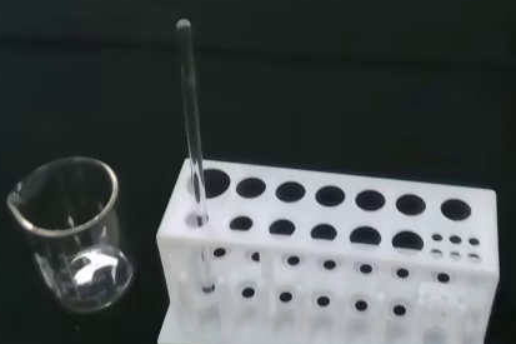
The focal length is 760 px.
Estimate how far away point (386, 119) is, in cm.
72.3
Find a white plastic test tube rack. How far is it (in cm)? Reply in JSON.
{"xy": [339, 297], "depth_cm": 57.2}
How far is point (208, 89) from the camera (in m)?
0.747
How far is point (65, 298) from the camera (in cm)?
55.2
